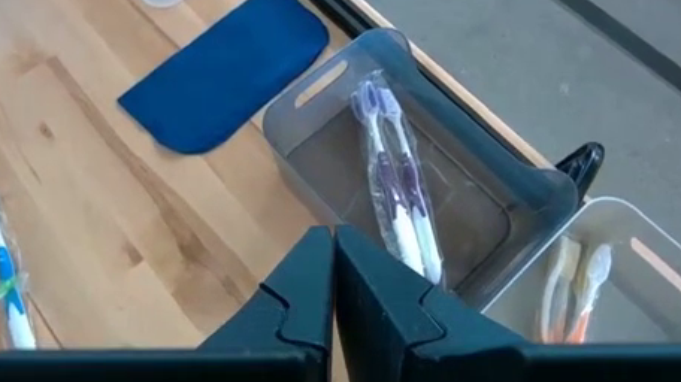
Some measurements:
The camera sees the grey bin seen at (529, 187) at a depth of 393 mm.
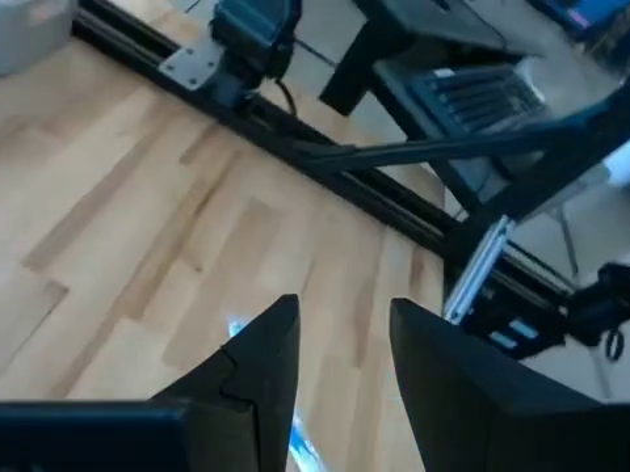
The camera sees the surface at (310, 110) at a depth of 640 mm.
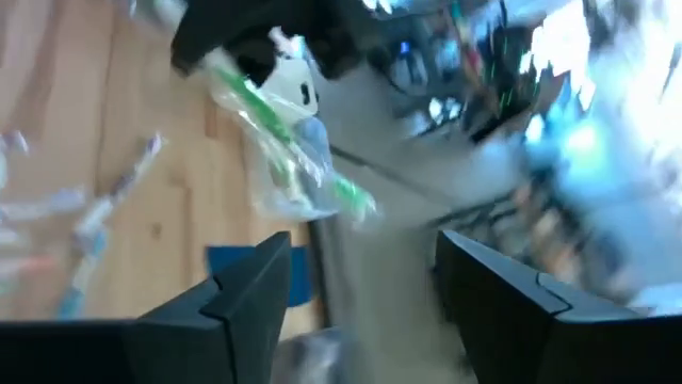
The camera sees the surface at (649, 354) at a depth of 44 mm.
